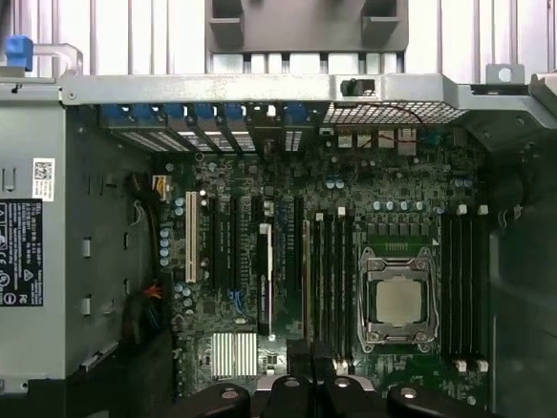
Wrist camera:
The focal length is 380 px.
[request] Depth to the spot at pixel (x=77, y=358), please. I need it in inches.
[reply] 9.4 in
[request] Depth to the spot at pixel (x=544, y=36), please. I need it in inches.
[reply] 15.3 in
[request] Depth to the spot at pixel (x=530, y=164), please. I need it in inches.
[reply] 12.0 in
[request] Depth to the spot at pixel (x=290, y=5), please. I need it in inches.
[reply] 15.2 in
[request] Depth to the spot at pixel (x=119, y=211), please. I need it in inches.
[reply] 11.8 in
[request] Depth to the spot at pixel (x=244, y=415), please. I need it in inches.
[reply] 4.1 in
